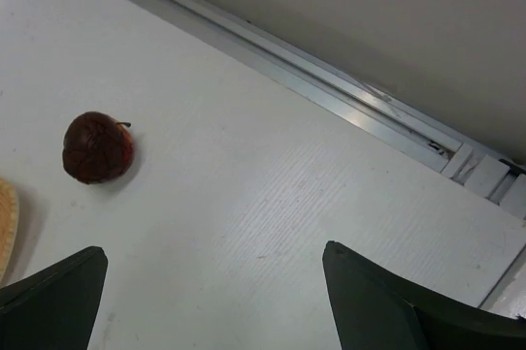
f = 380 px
**width of the dark maroon fruit at pixel column 98, row 152 more than 3.3 cm? (yes/no)**
yes

**Which side of the image should the dark maroon fruit at pixel column 98, row 152 move toward to become horizontally centred?**
right

